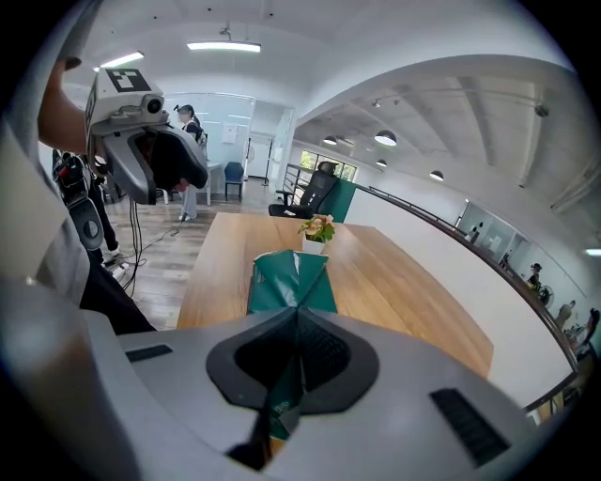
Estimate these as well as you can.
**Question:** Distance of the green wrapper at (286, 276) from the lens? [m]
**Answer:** ~0.137 metres.

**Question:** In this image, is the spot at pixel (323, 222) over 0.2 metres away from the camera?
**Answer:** Yes.

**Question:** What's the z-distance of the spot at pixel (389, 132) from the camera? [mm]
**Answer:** ~2552 millimetres.

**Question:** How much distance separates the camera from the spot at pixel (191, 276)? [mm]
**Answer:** ~295 millimetres.

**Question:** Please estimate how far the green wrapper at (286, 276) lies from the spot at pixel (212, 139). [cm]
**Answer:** ~378.0 centimetres.

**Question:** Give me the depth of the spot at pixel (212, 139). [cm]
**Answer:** ~246.4 centimetres.

